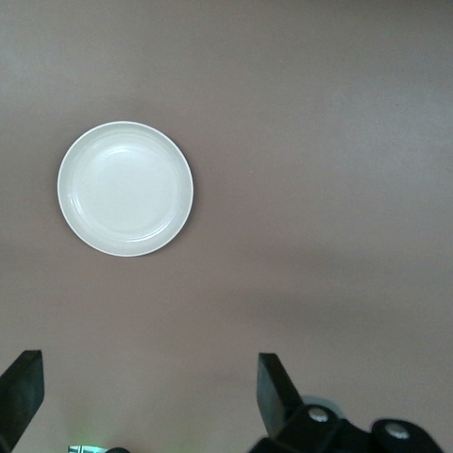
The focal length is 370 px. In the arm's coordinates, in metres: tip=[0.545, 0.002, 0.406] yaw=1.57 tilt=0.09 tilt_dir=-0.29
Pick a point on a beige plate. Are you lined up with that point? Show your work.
Beige plate: pixel (125, 189)
Where the gripper would land: (174, 215)
Offset right in the picture ≈ -0.075 m
Offset up in the picture ≈ 0.040 m
Picture right, in the arm's axes = (cos(yaw), sin(yaw)) = (cos(1.57), sin(1.57)) = (0.001, 1.000)
Picture up, in the arm's axes = (-sin(yaw), cos(yaw)) = (-1.000, 0.001)
Move = offset right × picture right + offset up × picture up = -0.075 × (0.001, 1.000) + 0.040 × (-1.000, 0.001) = (-0.040, -0.075) m
New position = tip + move = (0.545, 0.002) + (-0.040, -0.075) = (0.505, -0.073) m
Length of the move = √((-0.040)² + (-0.075)²) = 0.085 m
Lined up (within 0.02 m)? 0.085 ≥ 0.02, so no
